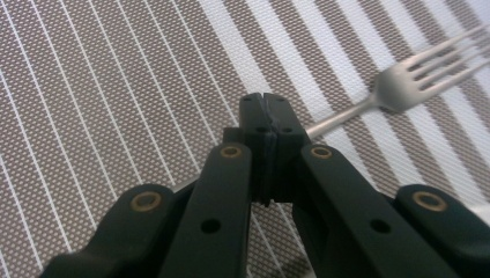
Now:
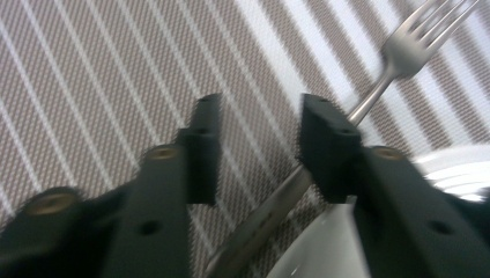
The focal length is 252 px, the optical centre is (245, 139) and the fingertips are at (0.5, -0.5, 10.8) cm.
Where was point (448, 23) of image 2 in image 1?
[455, 73]
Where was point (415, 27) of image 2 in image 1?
[415, 68]
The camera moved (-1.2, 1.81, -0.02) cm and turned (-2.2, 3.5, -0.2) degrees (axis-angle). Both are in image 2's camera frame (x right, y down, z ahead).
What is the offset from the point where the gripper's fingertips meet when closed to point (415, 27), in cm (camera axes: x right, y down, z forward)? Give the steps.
In image 1: (415, 68)
Lens distortion: small
With the camera's turn undone = (415, 68) rotated by (2.2, -3.5, 0.2) degrees = (395, 61)
Disparity in y = 61 - 27 = 34 px
Pixels from centre = 61 - 139 = -78 px
Depth = (focal length · move down - pixels from centre · move ahead) / disparity = (252 · 1.81 - (-78) · (-0.02)) / 34 = (456.12 - 1.56) / 34 = 454.56 / 34 = 13.4 cm
Right of the camera ≈ 9.2 cm
Down from the camera ≈ -6.0 cm
Offset = (right, down, depth) - fingertips = (9.2, -6.0, 13.4) - (0.5, -0.5, 10.8) = (8.7, -5.5, 2.6) cm
If I closed now, would that point be between the fingertips? no
